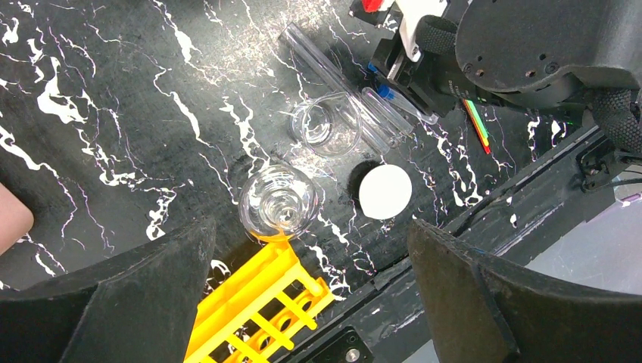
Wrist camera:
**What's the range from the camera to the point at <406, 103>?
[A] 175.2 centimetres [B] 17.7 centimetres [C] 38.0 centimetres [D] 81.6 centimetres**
[C] 38.0 centimetres

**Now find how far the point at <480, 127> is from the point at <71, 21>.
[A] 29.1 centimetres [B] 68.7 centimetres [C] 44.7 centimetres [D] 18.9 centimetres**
[C] 44.7 centimetres

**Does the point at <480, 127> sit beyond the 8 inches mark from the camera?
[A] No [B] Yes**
[B] Yes

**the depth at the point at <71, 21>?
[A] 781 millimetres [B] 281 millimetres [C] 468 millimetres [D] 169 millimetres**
[B] 281 millimetres

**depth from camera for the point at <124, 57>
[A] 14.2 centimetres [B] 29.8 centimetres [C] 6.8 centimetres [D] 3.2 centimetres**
[B] 29.8 centimetres

